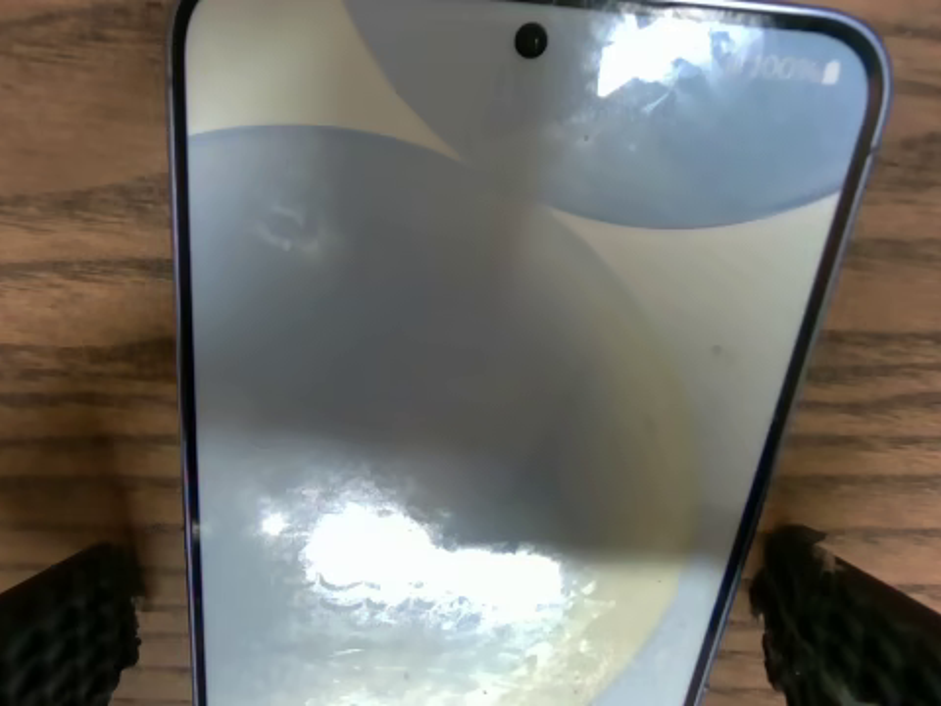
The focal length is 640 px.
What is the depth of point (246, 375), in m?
0.08
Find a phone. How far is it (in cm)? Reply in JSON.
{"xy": [516, 195], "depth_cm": 7.4}
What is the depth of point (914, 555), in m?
0.09
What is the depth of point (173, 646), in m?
0.10
